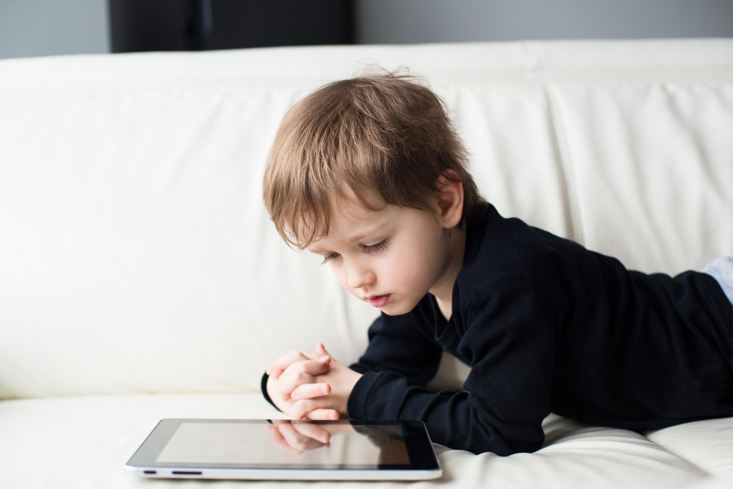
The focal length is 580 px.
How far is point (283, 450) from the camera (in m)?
0.571
